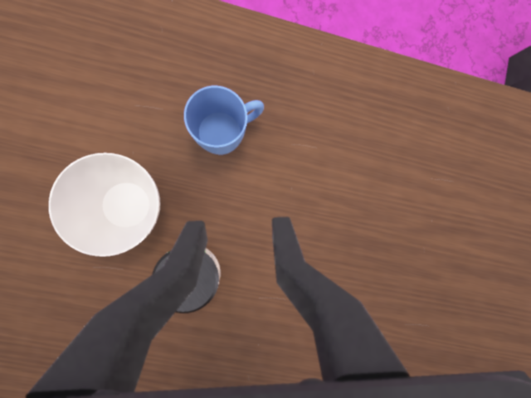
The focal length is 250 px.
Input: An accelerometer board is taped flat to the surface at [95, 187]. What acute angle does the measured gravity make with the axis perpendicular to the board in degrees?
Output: 54°
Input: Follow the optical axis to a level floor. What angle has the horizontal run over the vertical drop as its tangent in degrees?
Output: 7°
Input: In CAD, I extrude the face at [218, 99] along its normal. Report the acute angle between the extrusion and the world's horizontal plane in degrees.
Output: 4°
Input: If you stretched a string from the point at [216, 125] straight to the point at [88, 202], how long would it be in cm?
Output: 19.7 centimetres
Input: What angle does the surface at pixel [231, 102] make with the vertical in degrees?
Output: 3°
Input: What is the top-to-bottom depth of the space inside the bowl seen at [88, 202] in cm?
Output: 5.6 centimetres
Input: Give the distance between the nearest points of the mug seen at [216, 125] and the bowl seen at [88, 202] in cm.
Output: 6.7 centimetres
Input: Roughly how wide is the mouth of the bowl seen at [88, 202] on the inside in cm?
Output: 11.6 centimetres
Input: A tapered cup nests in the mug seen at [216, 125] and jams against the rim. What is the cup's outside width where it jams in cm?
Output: 6.9 centimetres
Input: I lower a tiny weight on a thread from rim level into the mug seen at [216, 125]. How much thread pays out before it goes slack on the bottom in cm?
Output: 6.5 centimetres
